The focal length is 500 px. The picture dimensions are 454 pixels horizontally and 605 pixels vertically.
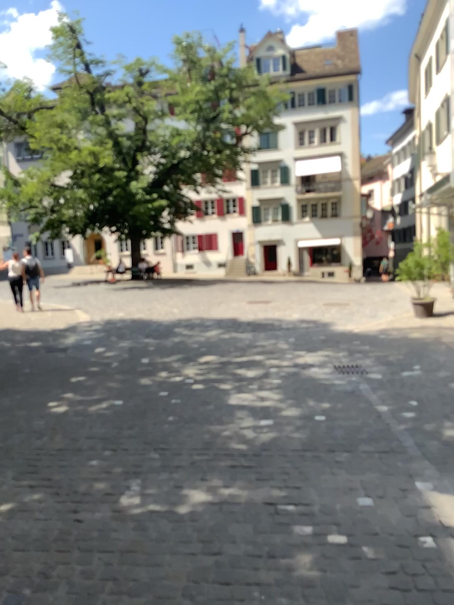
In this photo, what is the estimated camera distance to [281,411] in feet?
15.2

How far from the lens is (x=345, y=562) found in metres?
2.32

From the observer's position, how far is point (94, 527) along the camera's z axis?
2.68 metres

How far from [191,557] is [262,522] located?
478mm

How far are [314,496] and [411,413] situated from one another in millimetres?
1828

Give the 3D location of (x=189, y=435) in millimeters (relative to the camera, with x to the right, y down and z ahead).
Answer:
(-315, 1091, 4066)

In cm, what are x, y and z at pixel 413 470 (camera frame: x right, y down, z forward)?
(122, 112, 330)

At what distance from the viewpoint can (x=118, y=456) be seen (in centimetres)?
366

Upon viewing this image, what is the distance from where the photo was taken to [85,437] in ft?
13.3

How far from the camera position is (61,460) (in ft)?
11.8

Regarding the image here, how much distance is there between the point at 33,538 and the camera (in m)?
2.59

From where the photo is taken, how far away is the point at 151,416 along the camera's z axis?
455 centimetres

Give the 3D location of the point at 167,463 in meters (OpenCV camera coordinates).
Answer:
(-0.42, 1.14, 3.52)

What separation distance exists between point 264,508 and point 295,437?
3.88 feet

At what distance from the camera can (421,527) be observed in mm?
2607
